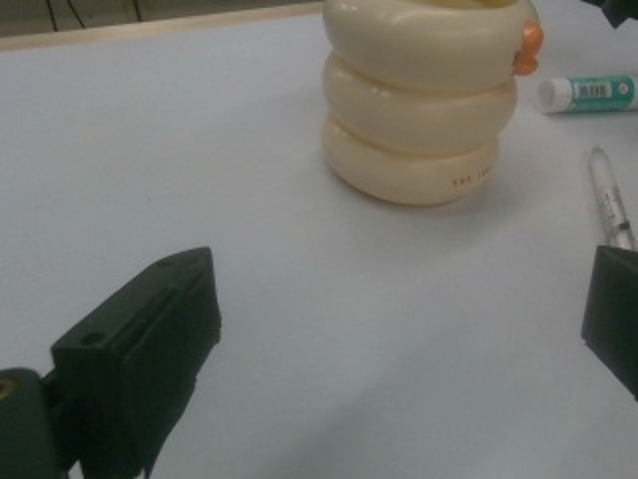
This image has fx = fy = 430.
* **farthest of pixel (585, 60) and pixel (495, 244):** pixel (585, 60)
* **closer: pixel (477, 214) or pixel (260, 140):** pixel (477, 214)
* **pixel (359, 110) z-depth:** 20 cm
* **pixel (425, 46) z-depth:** 17 cm
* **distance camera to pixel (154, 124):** 29 cm
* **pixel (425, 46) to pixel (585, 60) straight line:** 33 cm
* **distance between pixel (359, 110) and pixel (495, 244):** 10 cm
